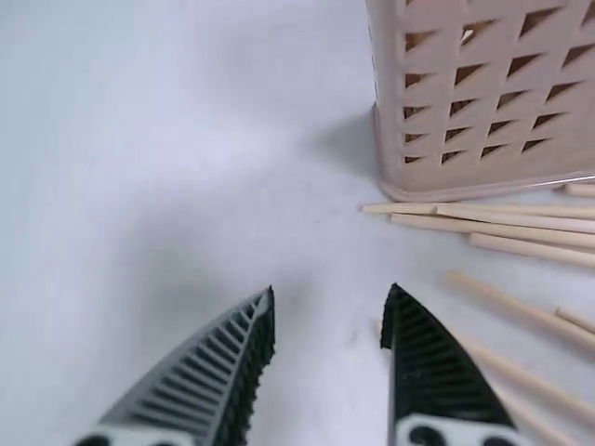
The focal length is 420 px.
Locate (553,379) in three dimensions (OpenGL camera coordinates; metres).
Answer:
(0.095, -0.058, -0.157)

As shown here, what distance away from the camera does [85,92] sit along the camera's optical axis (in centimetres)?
29.1

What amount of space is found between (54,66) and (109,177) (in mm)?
128

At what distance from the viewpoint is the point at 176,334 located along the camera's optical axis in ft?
0.653

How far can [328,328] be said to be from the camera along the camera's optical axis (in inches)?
7.23

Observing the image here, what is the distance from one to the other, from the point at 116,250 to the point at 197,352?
14.9 cm

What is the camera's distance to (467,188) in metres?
0.189

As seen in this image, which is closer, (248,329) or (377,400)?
(248,329)

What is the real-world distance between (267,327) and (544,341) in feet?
0.369

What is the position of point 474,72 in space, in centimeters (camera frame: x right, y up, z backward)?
(5.3, 4.6, -12.7)

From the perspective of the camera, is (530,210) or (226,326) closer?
(226,326)

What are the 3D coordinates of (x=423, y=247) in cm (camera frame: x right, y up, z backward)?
(5.7, -1.1, -19.0)

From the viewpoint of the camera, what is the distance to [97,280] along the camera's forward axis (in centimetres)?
22.2

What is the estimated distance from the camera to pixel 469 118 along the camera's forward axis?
14.6 centimetres

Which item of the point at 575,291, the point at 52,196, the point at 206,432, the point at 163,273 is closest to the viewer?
the point at 206,432

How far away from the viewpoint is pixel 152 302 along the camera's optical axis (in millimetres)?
209

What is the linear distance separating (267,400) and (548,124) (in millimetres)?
152

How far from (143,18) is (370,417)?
1.012 ft

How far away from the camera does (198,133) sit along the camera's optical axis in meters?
0.251

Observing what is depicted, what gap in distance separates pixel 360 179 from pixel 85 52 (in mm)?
236

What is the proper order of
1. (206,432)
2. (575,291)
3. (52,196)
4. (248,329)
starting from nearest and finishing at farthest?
1. (206,432)
2. (248,329)
3. (575,291)
4. (52,196)

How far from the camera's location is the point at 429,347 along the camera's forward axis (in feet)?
0.326

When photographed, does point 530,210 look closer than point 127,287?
Yes
